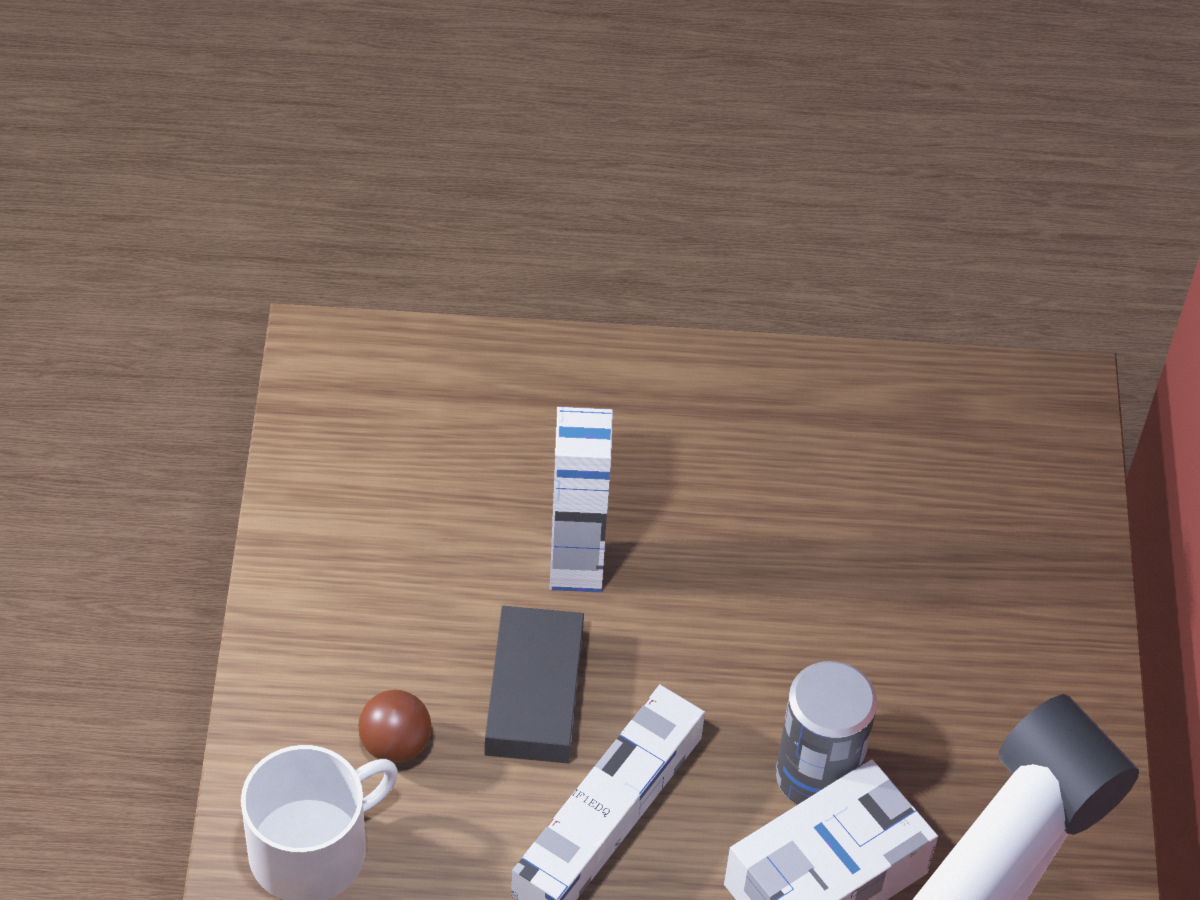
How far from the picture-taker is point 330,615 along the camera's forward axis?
7.391ft

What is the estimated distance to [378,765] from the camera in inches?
82.34

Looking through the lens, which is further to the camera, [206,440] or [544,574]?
[206,440]

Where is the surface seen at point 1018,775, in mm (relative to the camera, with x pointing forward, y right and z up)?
(1751, 263, -205)

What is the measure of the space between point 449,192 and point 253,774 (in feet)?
5.427

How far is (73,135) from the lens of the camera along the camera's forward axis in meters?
3.653

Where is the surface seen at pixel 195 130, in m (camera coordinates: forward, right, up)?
(3.666, -0.532, 0.420)

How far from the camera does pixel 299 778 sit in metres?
2.120

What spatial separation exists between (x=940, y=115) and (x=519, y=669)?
5.704 ft

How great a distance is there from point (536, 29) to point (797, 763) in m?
1.882

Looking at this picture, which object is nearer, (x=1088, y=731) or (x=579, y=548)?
(x=1088, y=731)

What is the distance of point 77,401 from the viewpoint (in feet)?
11.147

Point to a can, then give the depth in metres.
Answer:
(824,728), 2.067 metres

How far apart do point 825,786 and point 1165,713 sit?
0.403 m

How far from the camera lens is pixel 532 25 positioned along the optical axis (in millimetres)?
3803

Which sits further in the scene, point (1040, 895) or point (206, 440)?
point (206, 440)

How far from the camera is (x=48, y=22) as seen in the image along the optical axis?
377.1 centimetres

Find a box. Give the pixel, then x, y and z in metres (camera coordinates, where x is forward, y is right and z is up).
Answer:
[836, 845], at (2.078, 0.176, -0.295)

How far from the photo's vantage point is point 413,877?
6.946 feet
